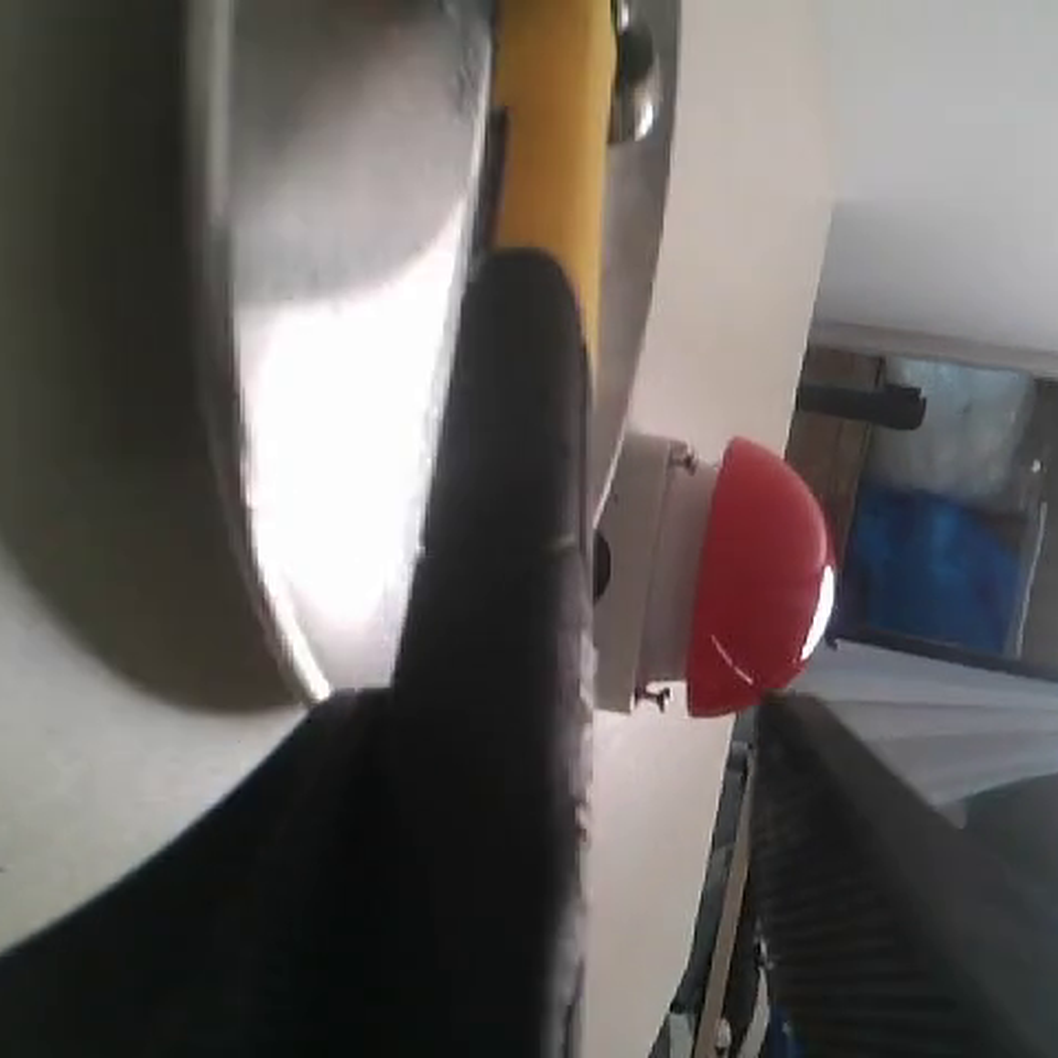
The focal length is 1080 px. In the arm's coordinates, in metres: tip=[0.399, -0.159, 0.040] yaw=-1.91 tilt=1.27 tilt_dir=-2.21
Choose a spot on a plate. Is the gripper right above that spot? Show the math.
Plate: pixel (333, 331)
Spot straight below the gripper: (98, 642)
Gap right in the image ≈ 0.060 m
Gap up in the image ≈ 0.013 m
Image right, in the arm's axes = (cos(yaw), sin(yaw)) = (cos(-1.91), sin(-1.91)) = (-0.333, -0.943)
Image up, in the arm's axes = (-sin(yaw), cos(yaw)) = (0.943, -0.333)
Move = gap right · image right + gap up · image up = 0.060 · (-0.333, -0.943) + 0.013 · (0.943, -0.333) = (-0.008, -0.061) m
New position = tip + move = (0.399, -0.159) + (-0.008, -0.061) = (0.391, -0.220) m
Length of the move = √((-0.008)² + (-0.061)²) = 0.062 m
Lined up (within 0.02 m)? 0.062 ≥ 0.02, so no
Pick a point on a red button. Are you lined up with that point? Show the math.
Red button: pixel (761, 580)
Spot straight below the gripper: (98, 642)
Gap right in the image ≈ 0.167 m
Gap up in the image ≈ -0.116 m (measured in the arm's xy plane; from this camera angle, the point appears above the landing spot)
Image right, in the arm's axes = (cos(yaw), sin(yaw)) = (cos(-1.91), sin(-1.91)) = (-0.333, -0.943)
Image up, in the arm's axes = (-sin(yaw), cos(yaw)) = (0.943, -0.333)
Move = gap right · image right + gap up · image up = 0.167 · (-0.333, -0.943) + (-0.116) · (0.943, -0.333) = (-0.165, -0.119) m
New position = tip + move = (0.399, -0.159) + (-0.165, -0.119) = (0.234, -0.278) m
Length of the move = √((-0.165)² + (-0.119)²) = 0.203 m
Lined up (within 0.02 m)? 0.203 ≥ 0.02, so no
